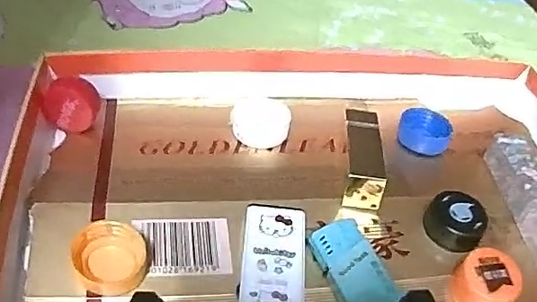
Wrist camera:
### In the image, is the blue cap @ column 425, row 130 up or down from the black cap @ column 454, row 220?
up

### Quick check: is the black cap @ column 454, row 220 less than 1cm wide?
No

